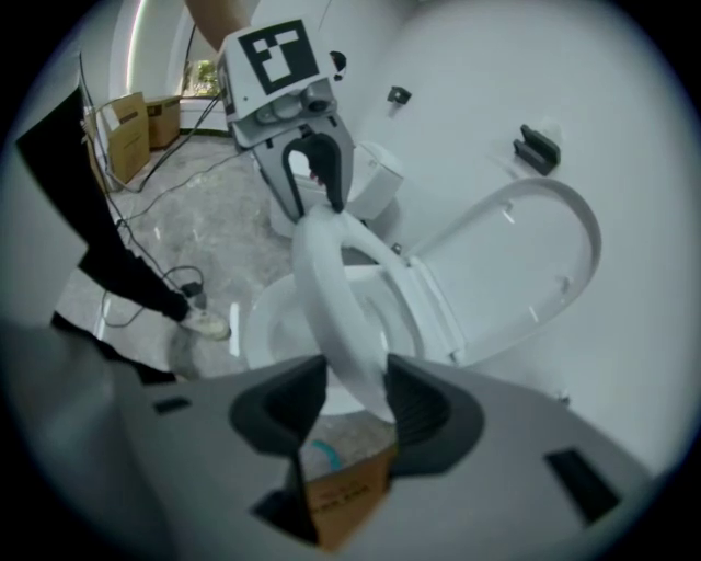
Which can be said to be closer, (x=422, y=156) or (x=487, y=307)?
(x=487, y=307)

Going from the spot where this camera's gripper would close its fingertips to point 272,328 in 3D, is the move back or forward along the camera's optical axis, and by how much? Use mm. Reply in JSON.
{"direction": "forward", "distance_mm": 181}

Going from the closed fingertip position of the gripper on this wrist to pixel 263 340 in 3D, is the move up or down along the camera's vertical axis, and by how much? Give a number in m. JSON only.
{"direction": "down", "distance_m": 0.067}

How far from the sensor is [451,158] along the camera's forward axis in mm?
663

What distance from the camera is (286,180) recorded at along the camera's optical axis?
144 mm

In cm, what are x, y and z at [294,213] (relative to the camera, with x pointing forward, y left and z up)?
(16.5, 6.5, 6.7)

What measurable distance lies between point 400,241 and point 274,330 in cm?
86.5

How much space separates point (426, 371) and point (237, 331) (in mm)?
779

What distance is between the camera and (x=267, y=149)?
0.119 meters

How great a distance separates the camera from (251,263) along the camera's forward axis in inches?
31.58

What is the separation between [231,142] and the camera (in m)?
1.401

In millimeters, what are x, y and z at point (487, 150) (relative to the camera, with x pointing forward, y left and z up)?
(502, -592, 553)

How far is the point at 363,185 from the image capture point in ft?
2.517

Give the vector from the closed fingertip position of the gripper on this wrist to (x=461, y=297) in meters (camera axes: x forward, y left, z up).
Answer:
(0.338, -0.331, -0.014)

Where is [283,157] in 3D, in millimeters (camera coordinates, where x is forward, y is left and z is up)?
(131, 68, 113)

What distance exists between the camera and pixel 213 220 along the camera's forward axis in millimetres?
809

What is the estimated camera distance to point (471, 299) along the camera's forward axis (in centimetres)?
42.1

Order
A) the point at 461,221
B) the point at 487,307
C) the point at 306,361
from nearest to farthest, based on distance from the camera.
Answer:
the point at 306,361, the point at 487,307, the point at 461,221

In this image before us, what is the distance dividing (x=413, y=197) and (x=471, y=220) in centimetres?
55.1

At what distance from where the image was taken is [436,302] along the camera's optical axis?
18.77 inches

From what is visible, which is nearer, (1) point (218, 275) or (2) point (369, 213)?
(1) point (218, 275)

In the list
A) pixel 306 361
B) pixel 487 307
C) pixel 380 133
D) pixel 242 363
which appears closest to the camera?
pixel 306 361

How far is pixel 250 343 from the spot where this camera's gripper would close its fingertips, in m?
0.244

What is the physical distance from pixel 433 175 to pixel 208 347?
134.1cm

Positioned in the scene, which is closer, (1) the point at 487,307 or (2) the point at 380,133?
(1) the point at 487,307

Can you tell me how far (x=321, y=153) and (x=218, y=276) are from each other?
82.3cm

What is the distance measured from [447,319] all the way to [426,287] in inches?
4.67
